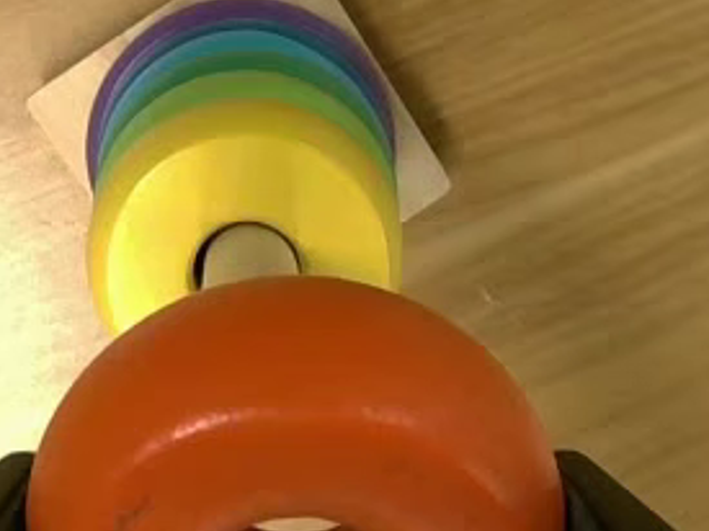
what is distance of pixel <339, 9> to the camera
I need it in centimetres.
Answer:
26
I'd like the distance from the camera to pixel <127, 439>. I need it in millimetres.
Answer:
77
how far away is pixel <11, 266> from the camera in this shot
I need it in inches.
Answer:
11
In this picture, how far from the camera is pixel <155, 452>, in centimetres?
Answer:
8
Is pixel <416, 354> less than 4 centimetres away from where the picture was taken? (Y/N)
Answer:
N
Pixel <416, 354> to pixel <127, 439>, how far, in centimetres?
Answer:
2
